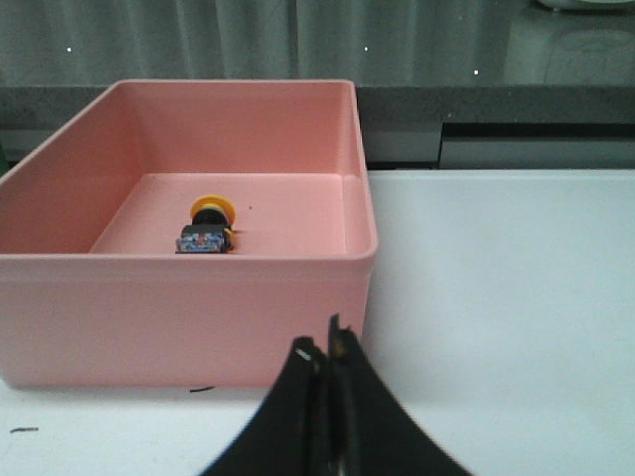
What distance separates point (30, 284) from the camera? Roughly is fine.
27 cm
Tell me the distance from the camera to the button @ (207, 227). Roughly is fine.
42 cm
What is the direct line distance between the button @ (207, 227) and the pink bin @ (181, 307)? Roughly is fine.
14 cm
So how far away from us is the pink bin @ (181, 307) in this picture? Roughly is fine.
28 cm
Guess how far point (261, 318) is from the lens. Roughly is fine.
29 cm
